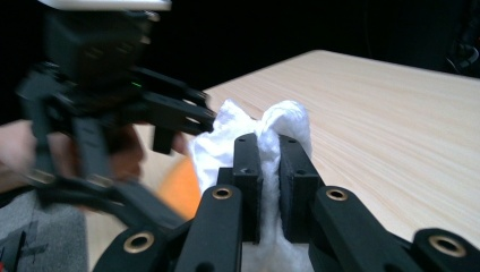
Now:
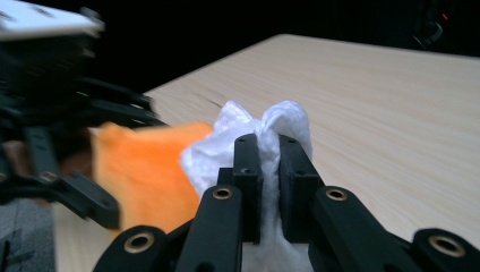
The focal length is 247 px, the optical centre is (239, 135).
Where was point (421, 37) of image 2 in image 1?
[455, 61]
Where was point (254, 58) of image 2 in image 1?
[288, 72]
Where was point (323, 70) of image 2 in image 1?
[365, 91]
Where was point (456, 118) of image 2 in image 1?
out of view
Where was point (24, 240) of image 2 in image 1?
[39, 233]
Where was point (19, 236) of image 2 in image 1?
[35, 228]
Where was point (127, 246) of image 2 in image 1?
on the gripper
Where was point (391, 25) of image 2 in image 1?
[423, 46]
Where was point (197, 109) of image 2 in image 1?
hidden
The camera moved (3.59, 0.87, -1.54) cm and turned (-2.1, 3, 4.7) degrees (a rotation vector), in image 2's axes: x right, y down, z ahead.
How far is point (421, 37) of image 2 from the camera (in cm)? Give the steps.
Match in image 1: (455, 61)
Lens distortion: small
Corrected for the turn = (455, 61) rotated by (2.1, -3, -4.7) degrees = (429, 38)
Shift in x = 429 − 421 = 8 px, too small to triangulate
Estimated depth ≈ 150.7 cm
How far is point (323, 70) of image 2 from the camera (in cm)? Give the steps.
Match in image 1: (365, 91)
Lens distortion: small
Corrected for the turn = (365, 91) rotated by (2.1, -3, -4.7) degrees = (346, 73)
Shift in x = 346 − 323 = 23 px
Pixels from centre = 346 − 239 = 107 px
Depth = (focal length × move right − pixels from centre × move ahead) / shift = (247 × 3.59 − 107 × (-1.54)) / 23 = (886.73 − (-164.78)) / 23 = 1051.51 / 23 = 45.7 cm
